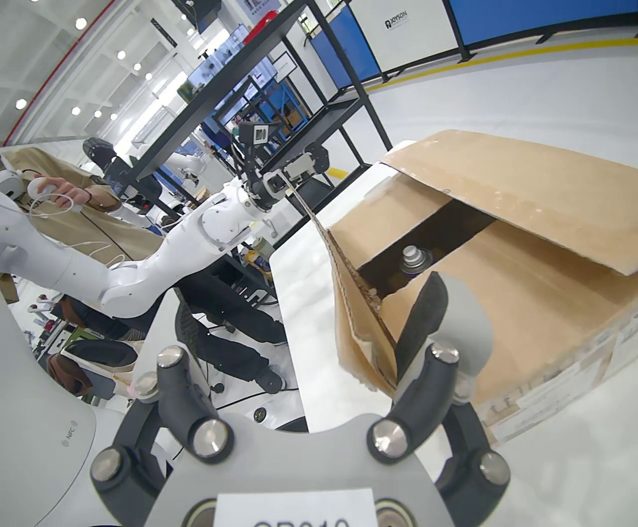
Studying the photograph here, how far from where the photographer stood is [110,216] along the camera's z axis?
0.846 metres

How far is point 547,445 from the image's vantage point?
0.213 metres

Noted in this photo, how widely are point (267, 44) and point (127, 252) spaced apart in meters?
0.856

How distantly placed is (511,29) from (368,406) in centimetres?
288.1

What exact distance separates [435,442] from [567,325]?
221 millimetres

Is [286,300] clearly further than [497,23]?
No

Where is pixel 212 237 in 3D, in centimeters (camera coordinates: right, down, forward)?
(-21.0, -5.3, 52.2)

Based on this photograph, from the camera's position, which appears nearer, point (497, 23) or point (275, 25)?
point (275, 25)

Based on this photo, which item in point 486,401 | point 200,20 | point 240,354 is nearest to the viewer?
point 486,401

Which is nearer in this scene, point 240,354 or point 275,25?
point 275,25

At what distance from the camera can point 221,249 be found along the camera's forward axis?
545 millimetres

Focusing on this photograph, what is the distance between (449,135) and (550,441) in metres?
0.378

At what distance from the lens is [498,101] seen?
4.996 ft

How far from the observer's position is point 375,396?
35.5 centimetres

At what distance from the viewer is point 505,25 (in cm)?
165.4

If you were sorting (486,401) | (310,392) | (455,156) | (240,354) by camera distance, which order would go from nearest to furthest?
(486,401) < (455,156) < (310,392) < (240,354)

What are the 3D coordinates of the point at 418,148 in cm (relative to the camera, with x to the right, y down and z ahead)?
(15.8, -16.4, 33.9)

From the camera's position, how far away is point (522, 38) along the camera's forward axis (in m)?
1.641

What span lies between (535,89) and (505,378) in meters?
2.163

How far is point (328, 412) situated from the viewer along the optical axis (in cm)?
38.5

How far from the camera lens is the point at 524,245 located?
0.620 feet

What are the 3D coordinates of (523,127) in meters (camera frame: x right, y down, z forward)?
(1.229, -0.776, 1.263)

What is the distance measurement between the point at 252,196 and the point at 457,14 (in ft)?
9.341
